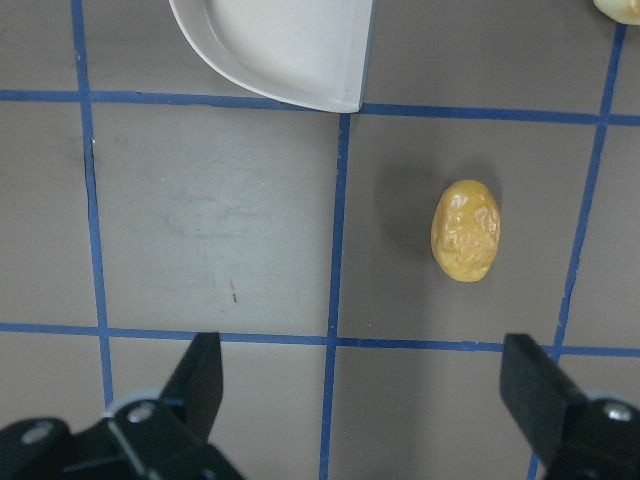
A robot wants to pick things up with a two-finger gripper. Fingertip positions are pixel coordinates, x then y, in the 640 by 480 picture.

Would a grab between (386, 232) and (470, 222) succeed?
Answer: No

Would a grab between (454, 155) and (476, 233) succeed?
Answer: No

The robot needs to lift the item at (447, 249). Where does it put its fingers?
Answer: [[427, 227], [502, 234]]

